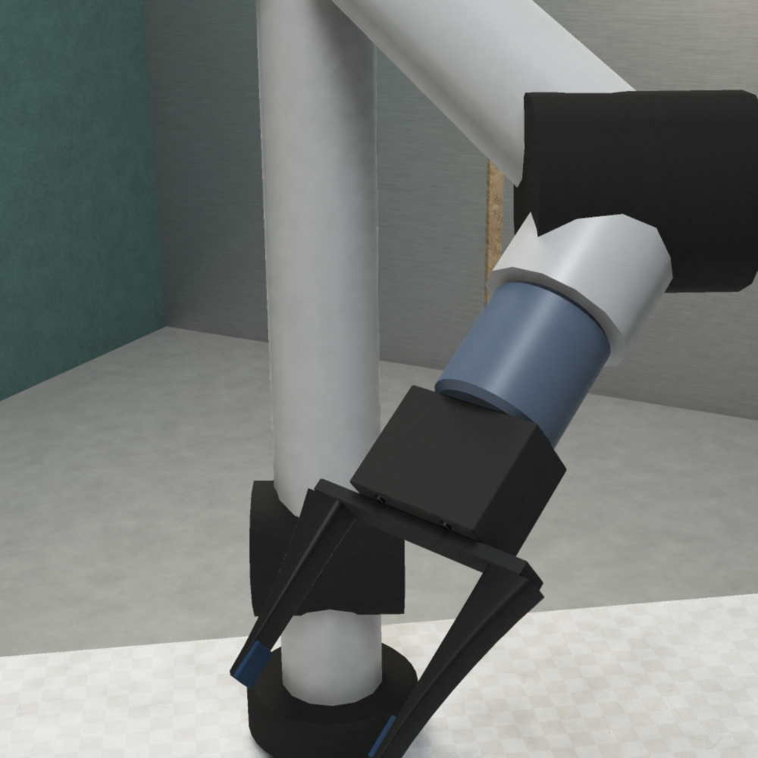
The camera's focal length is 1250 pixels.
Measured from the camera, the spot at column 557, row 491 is 2.70 m away.
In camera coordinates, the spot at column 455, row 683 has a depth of 0.45 m.
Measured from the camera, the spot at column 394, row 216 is 3.36 m away.
